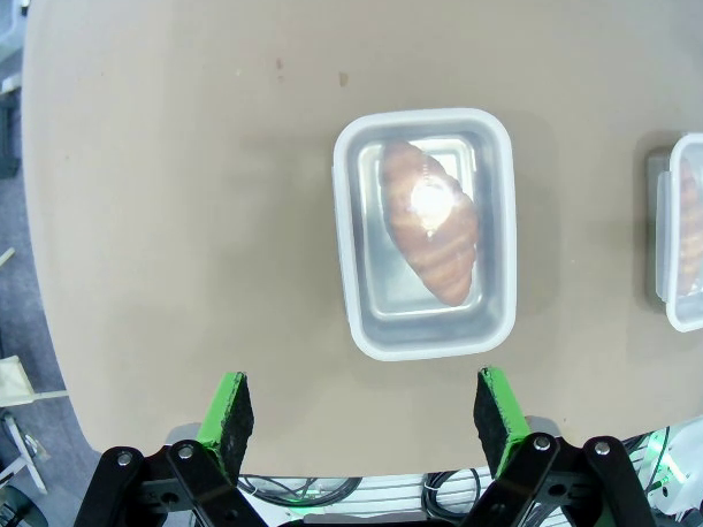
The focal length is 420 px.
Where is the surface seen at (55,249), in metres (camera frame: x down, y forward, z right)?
(-0.017, 0.387, -0.331)

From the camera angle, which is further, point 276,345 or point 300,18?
point 276,345

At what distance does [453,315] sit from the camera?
382mm

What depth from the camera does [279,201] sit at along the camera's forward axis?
0.37 meters

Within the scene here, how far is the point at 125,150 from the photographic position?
36.0cm

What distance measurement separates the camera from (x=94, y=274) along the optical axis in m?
0.39

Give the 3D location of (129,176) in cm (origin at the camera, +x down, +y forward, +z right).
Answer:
(-8.6, 36.6, -21.8)

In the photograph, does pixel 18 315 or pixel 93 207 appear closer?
pixel 93 207

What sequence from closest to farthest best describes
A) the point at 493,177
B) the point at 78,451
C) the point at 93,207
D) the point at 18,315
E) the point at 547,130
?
1. the point at 493,177
2. the point at 547,130
3. the point at 93,207
4. the point at 18,315
5. the point at 78,451

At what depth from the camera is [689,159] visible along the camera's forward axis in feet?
1.09

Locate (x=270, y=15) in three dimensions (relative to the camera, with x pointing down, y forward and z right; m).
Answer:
(-0.224, 0.327, -0.072)

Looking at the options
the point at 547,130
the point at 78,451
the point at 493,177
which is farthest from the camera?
the point at 78,451

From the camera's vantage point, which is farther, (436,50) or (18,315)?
(18,315)

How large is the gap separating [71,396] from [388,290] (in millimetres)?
419

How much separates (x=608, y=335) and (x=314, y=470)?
13.92 inches

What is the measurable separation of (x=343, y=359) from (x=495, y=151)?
23.5 centimetres

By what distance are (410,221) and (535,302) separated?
0.521 ft

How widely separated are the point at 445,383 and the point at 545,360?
0.11 m

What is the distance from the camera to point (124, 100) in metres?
0.35

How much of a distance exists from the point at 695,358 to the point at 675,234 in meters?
0.21

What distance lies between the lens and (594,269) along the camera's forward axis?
0.36m

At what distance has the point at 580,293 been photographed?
37.1 centimetres

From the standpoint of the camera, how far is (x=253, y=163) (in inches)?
14.13
